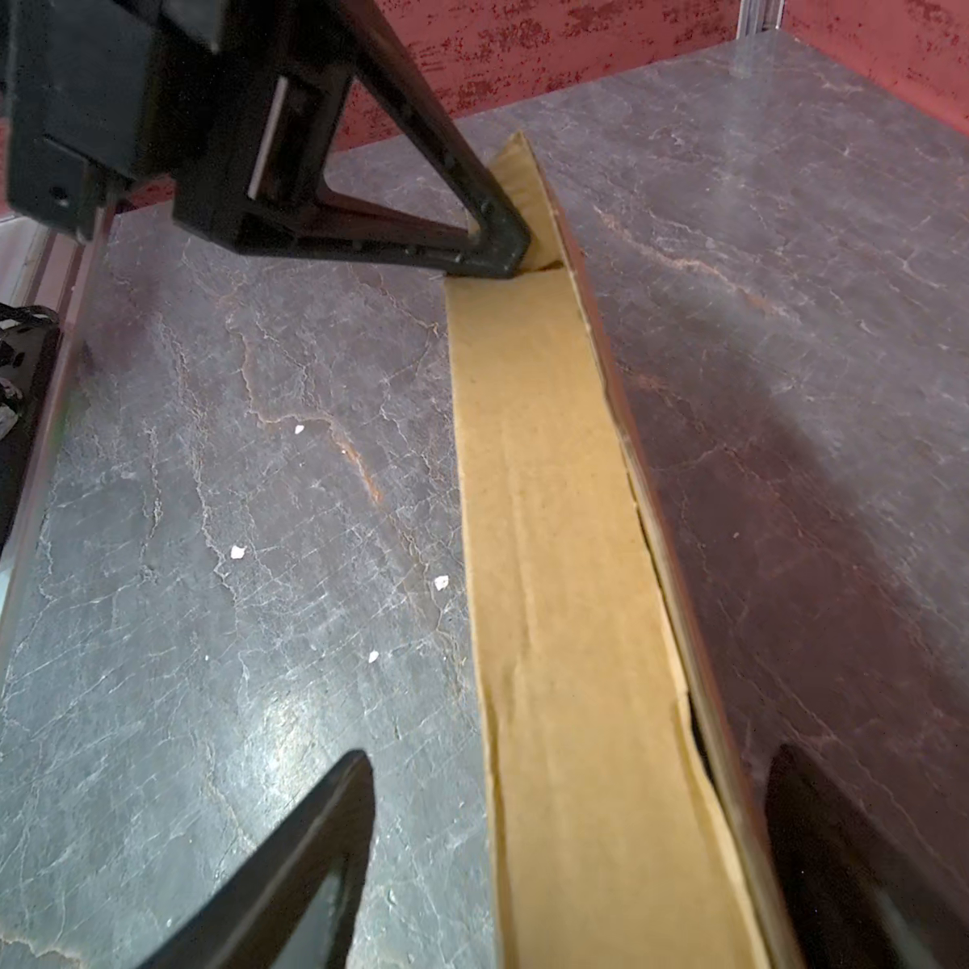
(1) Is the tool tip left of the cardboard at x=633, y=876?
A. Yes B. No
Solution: A
